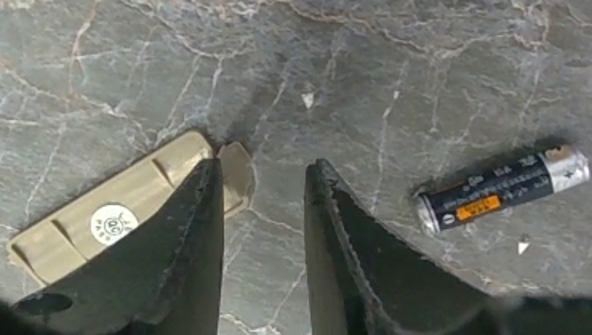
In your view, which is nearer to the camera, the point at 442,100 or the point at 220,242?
the point at 220,242

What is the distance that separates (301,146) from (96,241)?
5.4 centimetres

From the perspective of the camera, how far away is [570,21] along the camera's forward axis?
15.7 cm

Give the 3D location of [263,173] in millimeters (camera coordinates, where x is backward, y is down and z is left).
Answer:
(-166, 1, 8)

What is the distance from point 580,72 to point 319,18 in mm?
64

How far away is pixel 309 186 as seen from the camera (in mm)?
134

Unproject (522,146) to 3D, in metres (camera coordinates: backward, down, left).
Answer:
(-0.171, -0.005, -0.055)

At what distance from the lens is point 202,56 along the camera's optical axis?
151mm

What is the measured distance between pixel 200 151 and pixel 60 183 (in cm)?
3.4

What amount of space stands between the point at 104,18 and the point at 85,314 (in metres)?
0.089

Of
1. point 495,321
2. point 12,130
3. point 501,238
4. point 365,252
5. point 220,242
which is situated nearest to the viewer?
point 495,321

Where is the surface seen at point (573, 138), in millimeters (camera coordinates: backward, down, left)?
(-172, -7, -68)

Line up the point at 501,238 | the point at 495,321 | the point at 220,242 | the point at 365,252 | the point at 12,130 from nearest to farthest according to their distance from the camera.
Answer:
the point at 495,321 → the point at 365,252 → the point at 220,242 → the point at 12,130 → the point at 501,238

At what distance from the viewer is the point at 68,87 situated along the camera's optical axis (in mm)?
150

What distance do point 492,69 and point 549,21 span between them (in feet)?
0.054

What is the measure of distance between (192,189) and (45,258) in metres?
0.067

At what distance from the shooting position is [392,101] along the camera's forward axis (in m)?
0.161

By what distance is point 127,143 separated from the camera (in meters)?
0.159

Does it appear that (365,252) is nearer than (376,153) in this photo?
Yes

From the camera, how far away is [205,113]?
157 millimetres

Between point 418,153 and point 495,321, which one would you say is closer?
point 495,321

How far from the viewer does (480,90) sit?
162 mm

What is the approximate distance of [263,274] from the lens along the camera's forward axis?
181 mm
